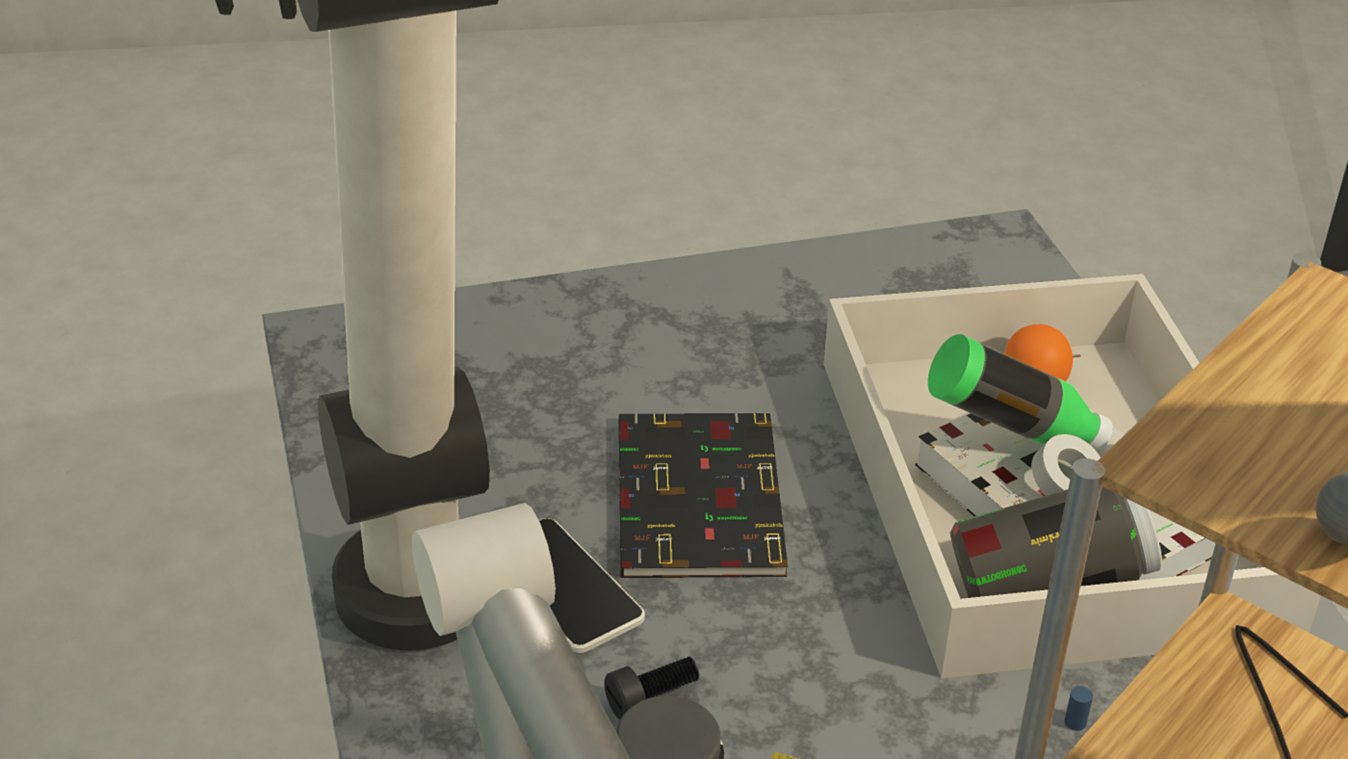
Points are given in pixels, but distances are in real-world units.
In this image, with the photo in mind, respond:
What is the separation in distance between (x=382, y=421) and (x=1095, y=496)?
23.81 inches

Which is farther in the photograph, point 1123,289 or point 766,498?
point 1123,289

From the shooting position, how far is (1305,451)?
889 mm

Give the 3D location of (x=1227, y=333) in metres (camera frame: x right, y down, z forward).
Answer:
(0.924, -0.076, 3.134)

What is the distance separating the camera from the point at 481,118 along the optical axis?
11.943 feet

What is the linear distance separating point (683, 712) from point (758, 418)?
0.444m

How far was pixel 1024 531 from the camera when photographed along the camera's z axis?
56.34 inches

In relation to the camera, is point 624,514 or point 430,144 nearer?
point 430,144

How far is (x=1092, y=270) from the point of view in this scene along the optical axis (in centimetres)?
327.4

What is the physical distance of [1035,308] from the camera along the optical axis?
5.712 feet

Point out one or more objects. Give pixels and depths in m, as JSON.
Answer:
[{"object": "book", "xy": [699, 496], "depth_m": 1.584}, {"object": "cap", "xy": [1078, 708], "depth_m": 1.387}]

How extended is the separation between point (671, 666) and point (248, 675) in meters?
1.223

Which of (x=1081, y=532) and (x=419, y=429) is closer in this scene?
(x=1081, y=532)

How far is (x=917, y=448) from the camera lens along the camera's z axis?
1.653m

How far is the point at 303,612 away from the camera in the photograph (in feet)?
8.450

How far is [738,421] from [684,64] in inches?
89.49

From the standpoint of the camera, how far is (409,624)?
1.430 m

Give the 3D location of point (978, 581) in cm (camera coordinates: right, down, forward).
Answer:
(23.2, 15.3, 142.6)
